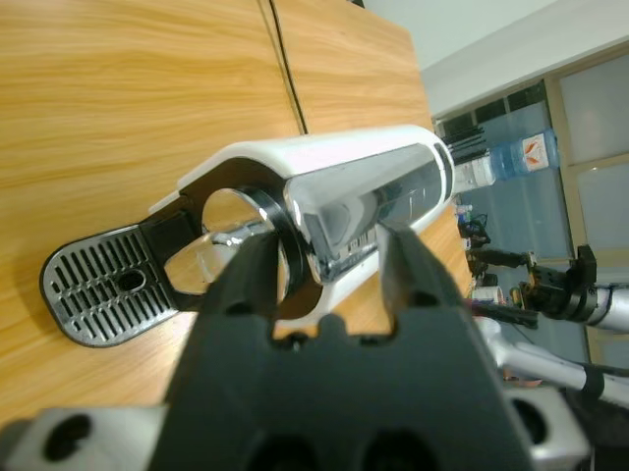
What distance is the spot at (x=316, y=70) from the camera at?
Approximately 48.7 cm.
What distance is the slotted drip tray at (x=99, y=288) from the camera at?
Approximately 22.1 cm.
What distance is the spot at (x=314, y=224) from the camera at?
Approximately 12.2 cm.
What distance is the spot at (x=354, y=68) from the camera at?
Approximately 57.9 cm.
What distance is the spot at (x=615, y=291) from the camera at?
Approximately 36.8 cm.
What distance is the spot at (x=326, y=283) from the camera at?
Approximately 13.3 cm.
